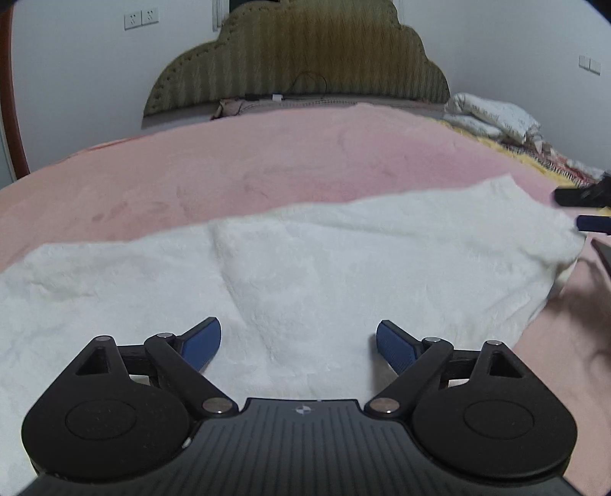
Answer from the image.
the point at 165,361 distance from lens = 0.081 m.
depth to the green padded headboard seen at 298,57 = 1.195 m.
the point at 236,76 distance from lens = 1.138 m.
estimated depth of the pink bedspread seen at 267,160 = 0.371 m.
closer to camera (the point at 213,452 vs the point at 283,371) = The point at 213,452.
